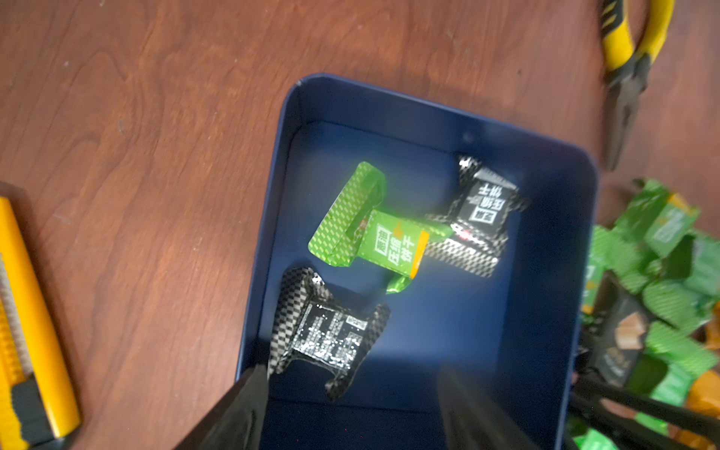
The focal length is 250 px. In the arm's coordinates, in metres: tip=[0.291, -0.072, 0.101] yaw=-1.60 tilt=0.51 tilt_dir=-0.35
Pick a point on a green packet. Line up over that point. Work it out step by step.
Green packet: at (358, 230)
Spot straight below the gripper: (337, 314)
Error right in the picture ≈ 0.016 m
Error up in the picture ≈ 0.050 m
Picture right, in the arm's axes = (cos(yaw), sin(yaw)) = (cos(-1.60), sin(-1.60)) = (-0.029, -1.000)
Picture up, in the arm's axes = (-sin(yaw), cos(yaw)) = (1.000, -0.029)
Move = error right × picture right + error up × picture up = 0.016 × (-0.029, -1.000) + 0.050 × (1.000, -0.029) = (0.050, -0.017) m
Goal = tip + move = (0.291, -0.072) + (0.050, -0.017) = (0.341, -0.089) m
Length of the move = √(0.050² + (-0.017)²) = 0.053 m
Lined up to begin with (within 0.02 m)? 0.053 ≥ 0.02, so no
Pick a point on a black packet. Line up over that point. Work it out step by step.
Black packet: at (321, 333)
Spot straight below the gripper: (337, 314)
Error right in the picture ≈ -0.010 m
Error up in the picture ≈ -0.010 m
Picture right, in the arm's axes = (cos(yaw), sin(yaw)) = (cos(-1.60), sin(-1.60)) = (-0.029, -1.000)
Picture up, in the arm's axes = (-sin(yaw), cos(yaw)) = (1.000, -0.029)
Move = error right × picture right + error up × picture up = -0.010 × (-0.029, -1.000) + (-0.010) × (1.000, -0.029) = (-0.010, 0.010) m
Goal = tip + move = (0.291, -0.072) + (-0.010, 0.010) = (0.281, -0.062) m
Length of the move = √((-0.010)² + 0.010²) = 0.014 m
Lined up to begin with (within 0.02 m)? 0.014 < 0.02, so yes
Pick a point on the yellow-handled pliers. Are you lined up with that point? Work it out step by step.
Yellow-handled pliers: at (628, 61)
Spot straight below the gripper: (337, 314)
Error right in the picture ≈ 0.241 m
Error up in the picture ≈ 0.181 m
Picture right, in the arm's axes = (cos(yaw), sin(yaw)) = (cos(-1.60), sin(-1.60)) = (-0.029, -1.000)
Picture up, in the arm's axes = (-sin(yaw), cos(yaw)) = (1.000, -0.029)
Move = error right × picture right + error up × picture up = 0.241 × (-0.029, -1.000) + 0.181 × (1.000, -0.029) = (0.174, -0.246) m
Goal = tip + move = (0.291, -0.072) + (0.174, -0.246) = (0.465, -0.318) m
Length of the move = √(0.174² + (-0.246)²) = 0.301 m
Lined up (within 0.02 m)? 0.301 ≥ 0.02, so no
